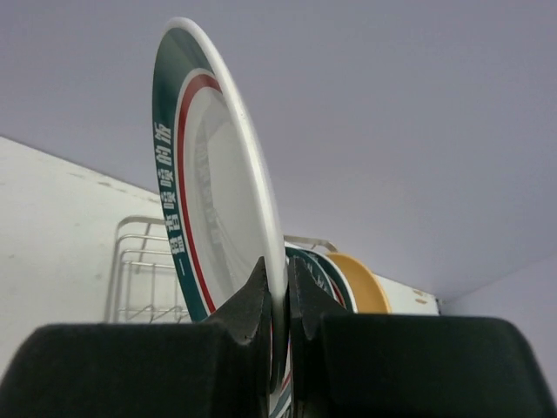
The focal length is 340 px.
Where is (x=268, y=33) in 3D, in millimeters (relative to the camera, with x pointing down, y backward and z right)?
(-188, -360, -15)

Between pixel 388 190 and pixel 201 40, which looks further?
pixel 388 190

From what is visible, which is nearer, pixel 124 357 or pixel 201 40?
pixel 124 357

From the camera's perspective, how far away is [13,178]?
454mm

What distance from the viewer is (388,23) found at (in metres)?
0.346

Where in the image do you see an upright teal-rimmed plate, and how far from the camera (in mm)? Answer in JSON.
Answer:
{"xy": [218, 192], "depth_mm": 214}

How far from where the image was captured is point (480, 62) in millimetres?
369

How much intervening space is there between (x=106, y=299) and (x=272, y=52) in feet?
1.177

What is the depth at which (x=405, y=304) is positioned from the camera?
680 millimetres

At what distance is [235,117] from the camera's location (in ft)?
0.368

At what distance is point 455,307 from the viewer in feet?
2.403

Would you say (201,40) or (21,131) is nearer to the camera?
(201,40)

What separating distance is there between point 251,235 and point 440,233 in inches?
19.30

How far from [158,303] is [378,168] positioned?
355 millimetres

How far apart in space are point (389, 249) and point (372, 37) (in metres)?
0.382

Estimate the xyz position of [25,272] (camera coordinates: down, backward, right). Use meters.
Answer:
(0.072, -0.402, -0.305)

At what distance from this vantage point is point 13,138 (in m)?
0.484

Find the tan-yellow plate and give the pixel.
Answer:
[366,286]

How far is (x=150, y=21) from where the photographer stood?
0.357 metres
